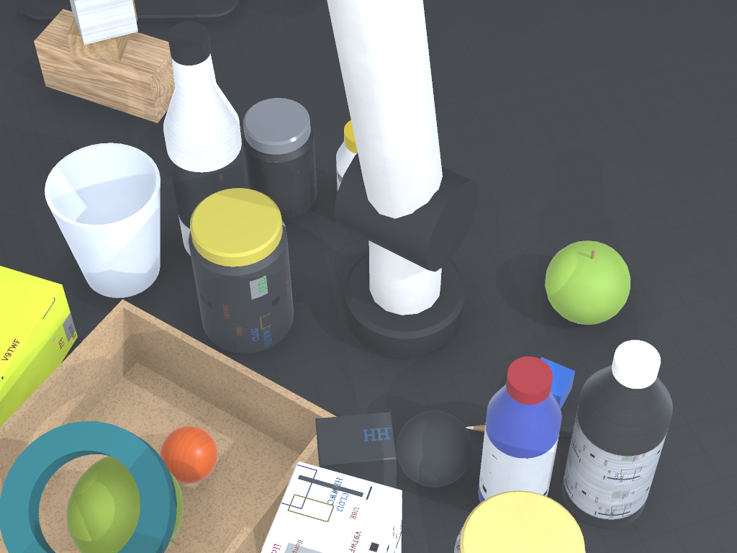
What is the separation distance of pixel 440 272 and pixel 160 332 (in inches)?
8.82

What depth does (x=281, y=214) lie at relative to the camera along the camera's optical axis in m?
1.18

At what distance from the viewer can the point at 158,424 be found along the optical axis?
1.06m

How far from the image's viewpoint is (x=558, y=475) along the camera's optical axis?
1.03 m

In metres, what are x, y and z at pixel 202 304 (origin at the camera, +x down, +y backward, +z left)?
(0.022, -1.075, 0.131)

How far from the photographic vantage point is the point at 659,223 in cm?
118.9

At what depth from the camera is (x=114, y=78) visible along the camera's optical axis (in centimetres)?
124.9

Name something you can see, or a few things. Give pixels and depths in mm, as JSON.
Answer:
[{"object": "jar", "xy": [281, 154], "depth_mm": 1132}, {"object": "bottle", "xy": [199, 126], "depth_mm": 1046}]

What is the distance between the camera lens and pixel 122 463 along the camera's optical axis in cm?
91.7

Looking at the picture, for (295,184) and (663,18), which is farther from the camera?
(663,18)

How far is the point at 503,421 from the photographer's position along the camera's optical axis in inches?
36.24

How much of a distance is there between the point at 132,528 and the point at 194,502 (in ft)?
0.31

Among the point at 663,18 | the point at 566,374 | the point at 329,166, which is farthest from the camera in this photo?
the point at 663,18

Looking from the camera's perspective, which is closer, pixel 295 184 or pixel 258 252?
pixel 258 252

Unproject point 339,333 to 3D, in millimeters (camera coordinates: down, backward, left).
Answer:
(46, -1118, 24)

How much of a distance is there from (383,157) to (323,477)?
0.817 ft

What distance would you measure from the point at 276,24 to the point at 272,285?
403 mm

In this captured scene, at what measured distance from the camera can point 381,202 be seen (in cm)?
97.9
